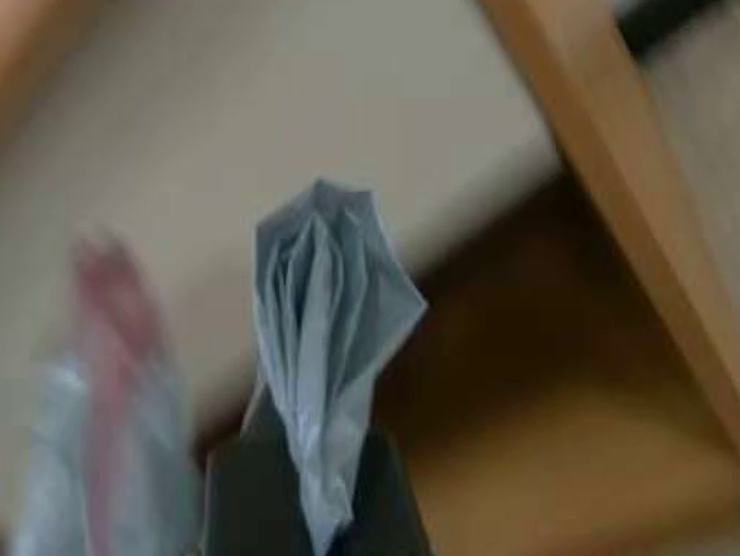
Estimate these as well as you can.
depth of the spot at pixel (710, 129)
Answer:
approximately 64.1 cm
19 cm — is the spot at pixel (215, 202) closer than that to the camera? Answer yes or no.
Answer:
no
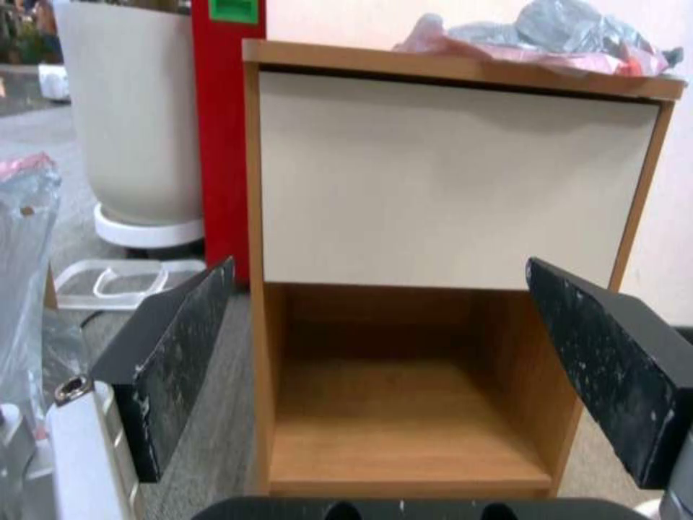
depth of the spot at pixel (126, 79)
Answer:
approximately 80.3 cm
37 cm — is the spot at pixel (127, 209) closer than that to the camera? Answer yes or no.
Answer:
no
